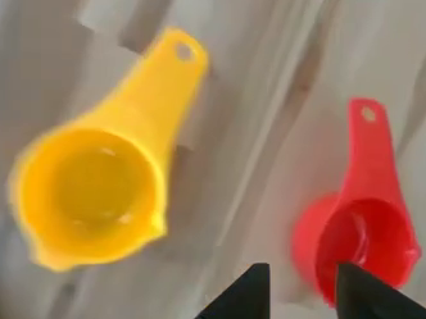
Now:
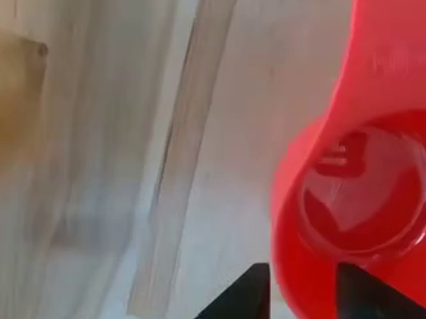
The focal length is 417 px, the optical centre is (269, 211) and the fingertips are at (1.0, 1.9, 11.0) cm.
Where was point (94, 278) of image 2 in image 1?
[183, 282]
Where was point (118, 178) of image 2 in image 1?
[209, 225]
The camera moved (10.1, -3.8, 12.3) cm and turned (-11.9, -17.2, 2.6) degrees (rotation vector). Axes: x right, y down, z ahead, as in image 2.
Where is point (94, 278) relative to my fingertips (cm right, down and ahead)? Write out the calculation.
Same point in image 1: (183, 282)
Lens distortion: small
Corrected for the turn = (183, 282) rotated by (11.9, 17.2, -2.6) degrees = (311, 195)
Disparity in x = 311 - 94 = 217 px
Pixels from centre = 311 - 269 = 42 px
Depth = (focal length · move right - pixels from centre · move ahead) / disparity = (417 · 10.1 - 42 · 12.3) / 217 = (4211.7 - 516.6) / 217 = 3695.1 / 217 = 17.0 cm
Right of the camera = (x - centre x) · depth / focal length = (94 - 269) · 17.0 / 417 = -7.1 cm
Down from the camera = (y - centre y) · depth / focal length = (278 - 211) · 17.0 / 417 = 2.7 cm
Offset = (right, down, depth) - fingertips = (-7.1, 2.7, 17.0) - (1.0, 1.9, 11.0) = (-8.1, 0.8, 6.0) cm
Between the fingers? no
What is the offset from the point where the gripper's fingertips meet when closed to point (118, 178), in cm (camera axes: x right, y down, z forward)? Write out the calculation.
Same point in image 1: (209, 225)
Lens distortion: small
Corrected for the turn = (209, 225) rotated by (11.9, 17.2, -2.6) degrees = (334, 137)
Disparity in x = 334 - 118 = 216 px
Pixels from centre = 334 - 269 = 65 px
Depth = (focal length · move right - pixels from centre · move ahead) / disparity = (417 · 10.1 - 65 · 12.3) / 216 = (4211.7 - 799.5) / 216 = 3412.2 / 216 = 15.8 cm
Right of the camera = (x - centre x) · depth / focal length = (118 - 269) · 15.8 / 417 = -5.7 cm
Down from the camera = (y - centre y) · depth / focal length = (178 - 211) · 15.8 / 417 = -1.3 cm
Offset = (right, down, depth) - fingertips = (-5.7, -1.3, 15.8) - (1.0, 1.9, 11.0) = (-6.7, -3.2, 4.8) cm
Between the fingers? no
